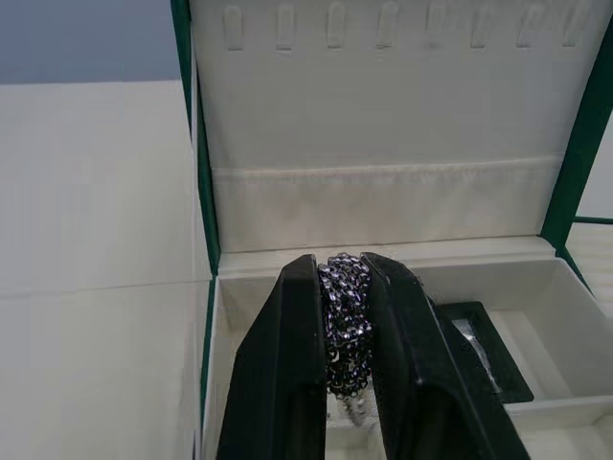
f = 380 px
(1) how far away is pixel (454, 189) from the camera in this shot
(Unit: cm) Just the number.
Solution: 23.7
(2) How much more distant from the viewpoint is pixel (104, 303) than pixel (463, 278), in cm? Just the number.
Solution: 4.8
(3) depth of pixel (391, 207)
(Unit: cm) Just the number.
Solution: 23.9
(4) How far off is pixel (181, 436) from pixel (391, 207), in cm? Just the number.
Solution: 18.5
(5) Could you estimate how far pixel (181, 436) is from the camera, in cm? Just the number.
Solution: 22.0
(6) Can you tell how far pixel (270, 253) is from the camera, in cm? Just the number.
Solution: 24.5
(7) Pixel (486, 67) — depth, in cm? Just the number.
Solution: 20.7
